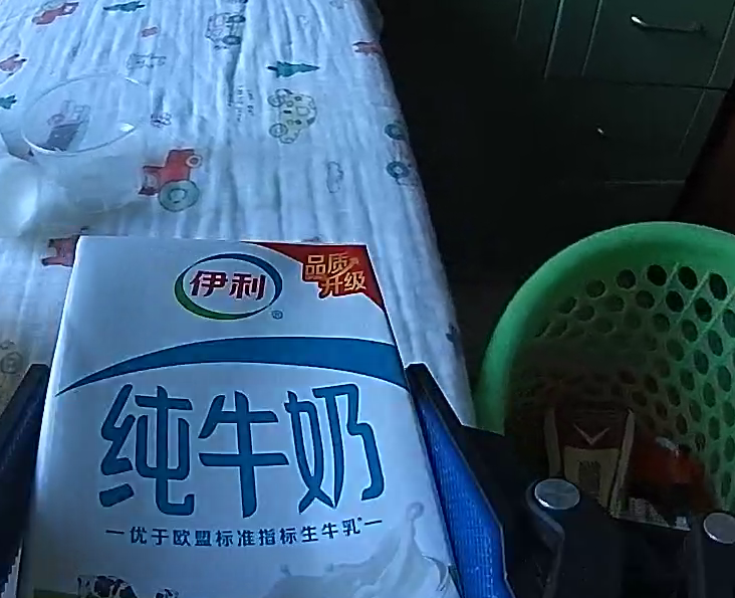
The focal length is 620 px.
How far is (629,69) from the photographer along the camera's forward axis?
85.7 centimetres

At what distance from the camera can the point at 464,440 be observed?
3.97 inches

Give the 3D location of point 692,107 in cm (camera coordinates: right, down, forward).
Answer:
(58.1, -29.9, 93.1)

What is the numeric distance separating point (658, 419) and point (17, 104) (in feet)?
1.63

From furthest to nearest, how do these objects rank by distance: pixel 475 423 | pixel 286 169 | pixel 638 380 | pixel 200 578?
pixel 638 380 → pixel 286 169 → pixel 475 423 → pixel 200 578

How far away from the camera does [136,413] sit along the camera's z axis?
9.5cm

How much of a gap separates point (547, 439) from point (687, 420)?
0.12 metres

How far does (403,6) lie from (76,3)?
0.45 meters

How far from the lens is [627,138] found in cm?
97.2

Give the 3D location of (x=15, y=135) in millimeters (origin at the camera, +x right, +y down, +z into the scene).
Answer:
(-206, -95, 314)

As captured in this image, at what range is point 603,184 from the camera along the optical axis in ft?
3.48

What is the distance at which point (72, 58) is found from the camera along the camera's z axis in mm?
368

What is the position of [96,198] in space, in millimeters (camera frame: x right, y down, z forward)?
(-136, -50, 289)

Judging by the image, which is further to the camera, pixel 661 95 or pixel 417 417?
pixel 661 95

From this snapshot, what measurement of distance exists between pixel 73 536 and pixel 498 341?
22.3 cm

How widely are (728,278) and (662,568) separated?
1.048 feet

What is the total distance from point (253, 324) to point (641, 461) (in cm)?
36.3

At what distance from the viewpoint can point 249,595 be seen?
0.266 feet

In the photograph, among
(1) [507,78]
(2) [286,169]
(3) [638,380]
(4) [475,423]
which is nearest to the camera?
(4) [475,423]

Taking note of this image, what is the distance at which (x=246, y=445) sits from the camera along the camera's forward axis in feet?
0.32

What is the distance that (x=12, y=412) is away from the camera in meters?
0.09

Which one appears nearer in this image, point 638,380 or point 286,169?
point 286,169
